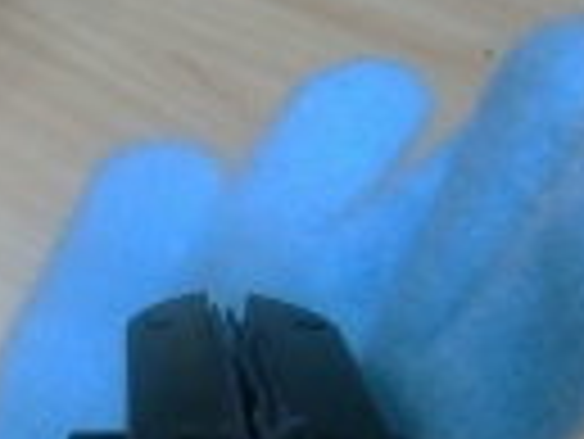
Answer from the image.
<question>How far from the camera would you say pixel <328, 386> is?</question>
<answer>approximately 3.6 in</answer>
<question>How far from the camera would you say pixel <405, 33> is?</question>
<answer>approximately 13.1 in</answer>
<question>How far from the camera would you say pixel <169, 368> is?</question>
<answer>approximately 3.8 in</answer>
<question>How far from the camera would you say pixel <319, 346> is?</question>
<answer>approximately 4.1 in</answer>
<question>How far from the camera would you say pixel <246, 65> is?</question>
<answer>approximately 12.6 in</answer>
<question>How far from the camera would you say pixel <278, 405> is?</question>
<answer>approximately 3.5 in</answer>
